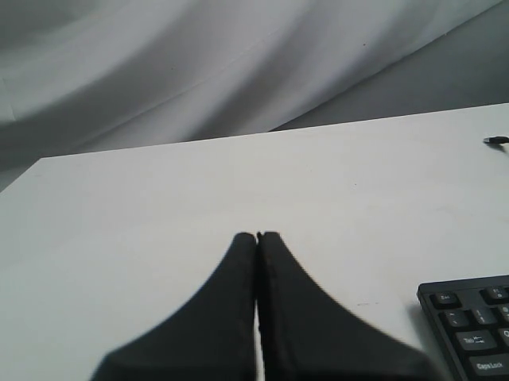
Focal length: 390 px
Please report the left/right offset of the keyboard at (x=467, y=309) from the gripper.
Something like 14.7 cm to the right.
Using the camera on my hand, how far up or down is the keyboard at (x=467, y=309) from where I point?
I'd say 11.3 cm down.
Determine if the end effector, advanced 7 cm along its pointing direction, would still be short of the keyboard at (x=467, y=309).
Yes
